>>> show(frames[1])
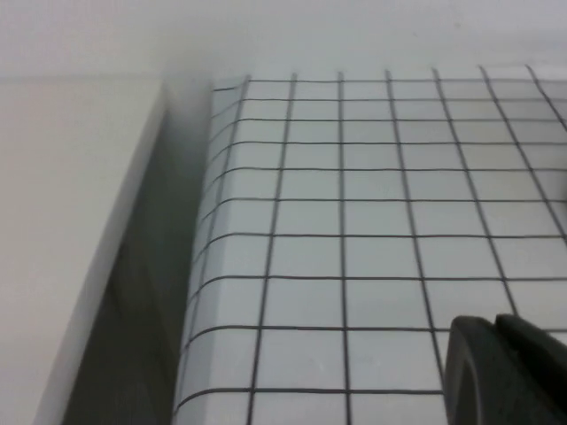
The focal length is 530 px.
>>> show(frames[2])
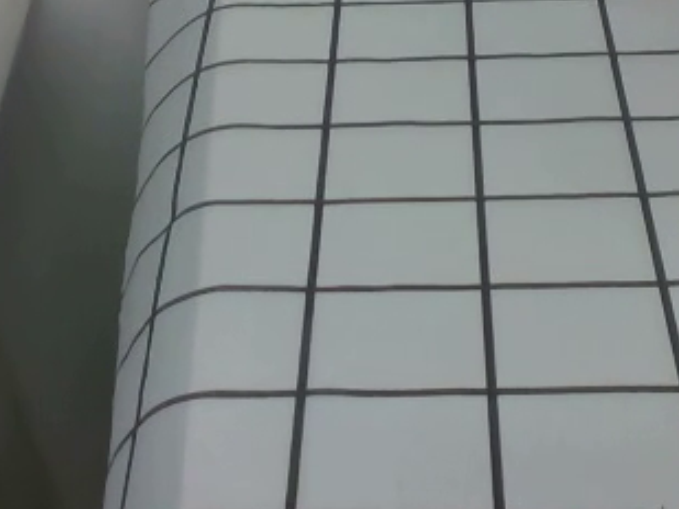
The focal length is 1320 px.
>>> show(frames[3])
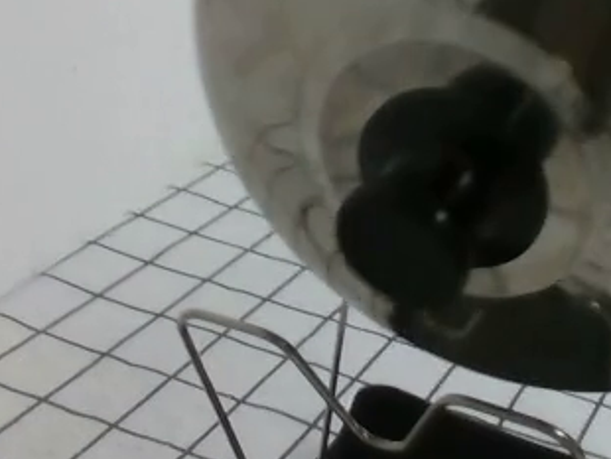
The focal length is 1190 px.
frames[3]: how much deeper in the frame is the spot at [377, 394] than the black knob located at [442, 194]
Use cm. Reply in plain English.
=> Depth difference is 37.9 centimeters.
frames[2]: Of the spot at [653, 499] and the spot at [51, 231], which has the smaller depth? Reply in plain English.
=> The spot at [653, 499].
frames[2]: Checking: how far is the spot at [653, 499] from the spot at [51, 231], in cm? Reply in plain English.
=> Around 40.8 centimeters, point to point.
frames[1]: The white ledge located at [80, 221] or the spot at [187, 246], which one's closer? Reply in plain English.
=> The white ledge located at [80, 221], I think.
